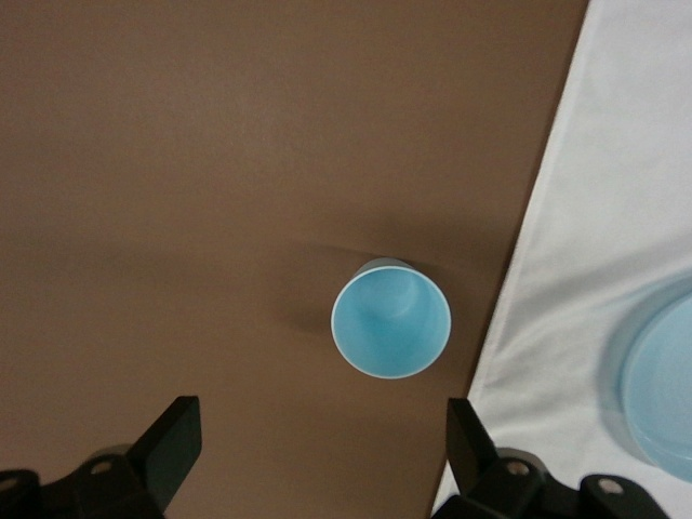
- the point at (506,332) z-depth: 35.8 cm.
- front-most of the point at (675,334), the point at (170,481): The point at (170,481).
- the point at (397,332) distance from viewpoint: 34.1 cm.
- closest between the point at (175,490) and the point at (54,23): The point at (175,490).
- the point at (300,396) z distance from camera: 37.6 cm.
